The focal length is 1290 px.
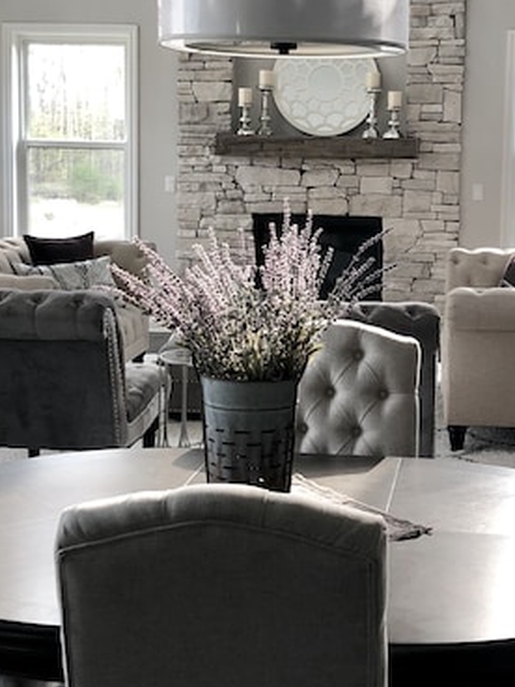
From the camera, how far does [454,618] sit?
1929 millimetres

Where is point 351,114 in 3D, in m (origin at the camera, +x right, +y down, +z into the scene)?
(0.66, -1.59, 8.89)

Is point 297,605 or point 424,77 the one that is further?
point 424,77

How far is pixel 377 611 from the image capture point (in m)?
1.64

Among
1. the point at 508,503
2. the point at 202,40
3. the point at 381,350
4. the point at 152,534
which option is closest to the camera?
the point at 152,534

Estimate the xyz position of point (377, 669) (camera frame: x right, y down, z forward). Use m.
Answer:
(0.16, 0.42, 1.68)

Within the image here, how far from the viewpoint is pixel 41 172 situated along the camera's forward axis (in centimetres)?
952

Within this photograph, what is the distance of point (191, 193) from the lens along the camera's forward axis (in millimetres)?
9175

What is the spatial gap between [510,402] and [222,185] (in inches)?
148

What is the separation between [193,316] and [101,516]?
757 mm

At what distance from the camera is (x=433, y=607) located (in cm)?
198

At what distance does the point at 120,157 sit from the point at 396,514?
7241mm

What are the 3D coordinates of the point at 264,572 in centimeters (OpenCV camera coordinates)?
(1, 28, 161)

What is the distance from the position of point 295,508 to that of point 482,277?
600cm

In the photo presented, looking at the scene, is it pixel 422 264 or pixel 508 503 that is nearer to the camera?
pixel 508 503

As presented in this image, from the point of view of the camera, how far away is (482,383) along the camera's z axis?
591cm

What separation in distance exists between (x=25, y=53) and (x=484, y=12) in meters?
3.31

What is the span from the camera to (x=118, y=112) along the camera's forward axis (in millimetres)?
9375

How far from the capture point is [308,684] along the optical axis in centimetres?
168

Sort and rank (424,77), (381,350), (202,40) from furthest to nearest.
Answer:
1. (424,77)
2. (381,350)
3. (202,40)

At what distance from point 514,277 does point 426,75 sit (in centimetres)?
238

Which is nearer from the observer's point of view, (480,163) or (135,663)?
(135,663)

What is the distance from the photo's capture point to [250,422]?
238 centimetres
